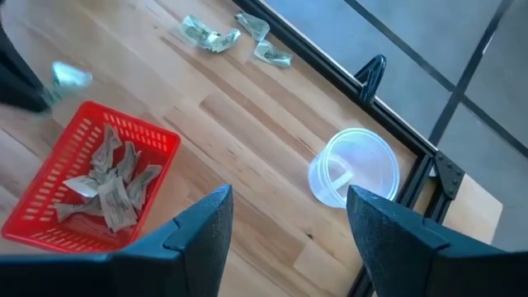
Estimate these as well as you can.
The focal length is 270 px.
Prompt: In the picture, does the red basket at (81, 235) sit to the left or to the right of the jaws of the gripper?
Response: Left.

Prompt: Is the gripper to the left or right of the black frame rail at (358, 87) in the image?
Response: Left.

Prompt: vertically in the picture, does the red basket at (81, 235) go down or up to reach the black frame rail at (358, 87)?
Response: Up.

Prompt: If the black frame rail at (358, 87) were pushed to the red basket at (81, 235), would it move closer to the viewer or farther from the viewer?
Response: Closer.

